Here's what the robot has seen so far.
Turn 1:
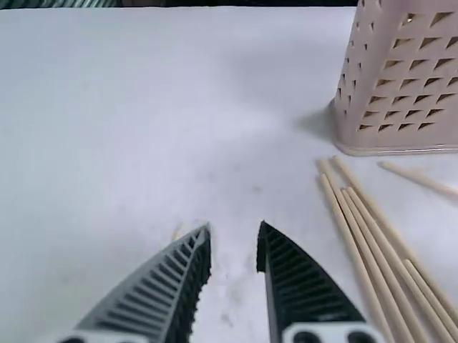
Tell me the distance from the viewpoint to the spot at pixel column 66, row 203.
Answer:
9.6 inches
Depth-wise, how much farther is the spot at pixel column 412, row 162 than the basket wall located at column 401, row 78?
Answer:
1.8 inches
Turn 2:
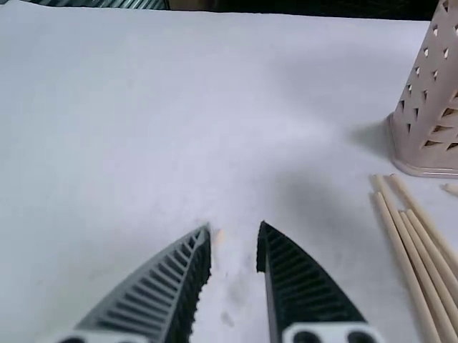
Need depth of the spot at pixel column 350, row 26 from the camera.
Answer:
13.0 inches
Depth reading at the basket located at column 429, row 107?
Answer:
7.8 inches
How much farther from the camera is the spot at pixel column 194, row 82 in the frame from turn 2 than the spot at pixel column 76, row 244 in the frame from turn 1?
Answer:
2.6 inches
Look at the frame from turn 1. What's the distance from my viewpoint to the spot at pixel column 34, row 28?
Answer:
13.8 inches
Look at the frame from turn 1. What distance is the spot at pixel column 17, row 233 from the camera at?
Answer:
9.3 inches
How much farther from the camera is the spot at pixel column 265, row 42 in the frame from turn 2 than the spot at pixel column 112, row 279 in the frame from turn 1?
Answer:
4.0 inches
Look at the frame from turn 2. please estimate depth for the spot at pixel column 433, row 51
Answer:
7.9 inches
